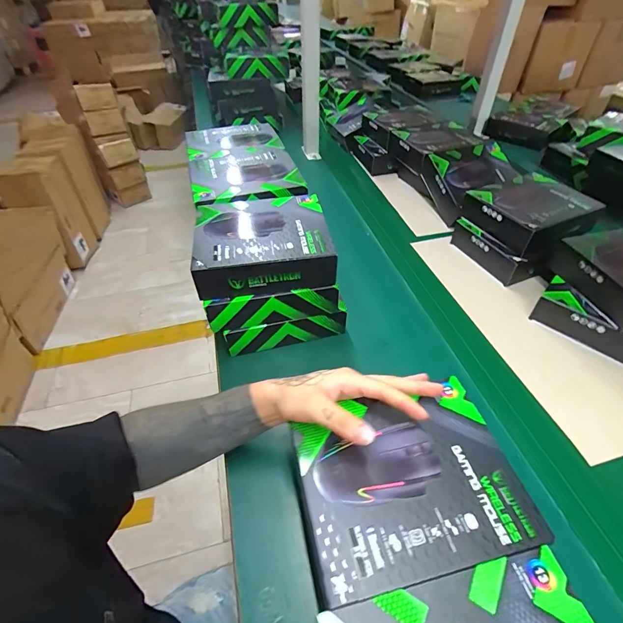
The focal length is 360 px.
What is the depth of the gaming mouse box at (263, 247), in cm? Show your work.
Endpoints: (190, 261), (335, 247)
True span ~ 20.6 cm
Apparent span = sqrt((335 - 190)**2 + (261 - 247)**2) = 146 px
Depth = focal length * true span / apparent span = 360 * 20.6 / 146 = 50.8 cm
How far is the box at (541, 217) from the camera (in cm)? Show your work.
Endpoints: (461, 212), (604, 206)
True span ~ 27.0 cm
Apparent span = sqrt((604 - 461)**2 + (212 - 206)**2) = 143 px
Depth = focal length * true span / apparent span = 360 * 27.0 / 143 = 68.0 cm
